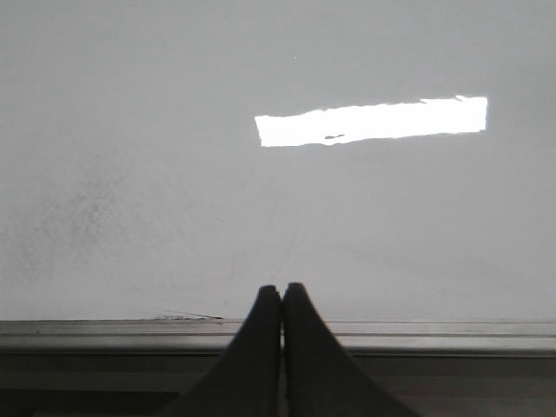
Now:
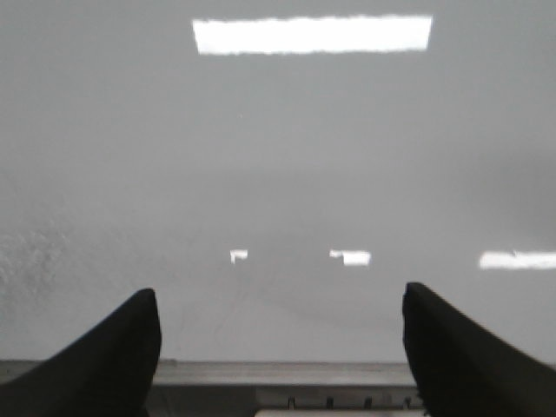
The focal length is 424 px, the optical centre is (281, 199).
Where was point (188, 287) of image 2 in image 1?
[238, 233]
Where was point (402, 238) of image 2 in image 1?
[490, 168]
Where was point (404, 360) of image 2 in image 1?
[512, 318]
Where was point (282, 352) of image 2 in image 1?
[350, 307]
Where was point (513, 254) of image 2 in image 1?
out of view
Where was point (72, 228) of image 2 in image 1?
[123, 178]
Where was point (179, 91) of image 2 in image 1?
[235, 45]
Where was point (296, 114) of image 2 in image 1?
[355, 53]
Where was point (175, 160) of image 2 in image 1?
[229, 107]
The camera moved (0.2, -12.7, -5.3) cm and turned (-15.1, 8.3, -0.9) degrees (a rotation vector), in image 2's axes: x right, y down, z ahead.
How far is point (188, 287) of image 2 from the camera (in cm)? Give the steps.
Same point in image 1: (238, 233)
Lens distortion: small
Corrected for the turn = (238, 233) rotated by (15.1, -8.3, 0.9) degrees = (173, 118)
Disparity in y = 118 - 287 = -169 px
Pixels from centre = 118 - 199 = -81 px
Depth = (focal length · move down - pixels from centre · move ahead) / disparity = (424 · (-12.7) - (-81) · (-5.3)) / (-169) = (-5384.8 - 429.3) / (-169) = -5814.1 / (-169) = 34.4 cm
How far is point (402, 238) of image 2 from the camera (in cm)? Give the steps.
Same point in image 1: (490, 168)
Lens distortion: small
Corrected for the turn = (490, 168) rotated by (15.1, -8.3, 0.9) degrees = (428, 59)
Disparity in y = 59 - 238 = -179 px
Pixels from centre = 59 - 199 = -140 px
Depth = (focal length · move down - pixels from centre · move ahead) / disparity = (424 · (-12.7) - (-140) · (-5.3)) / (-179) = (-5384.8 - 742) / (-179) = -6126.8 / (-179) = 34.2 cm
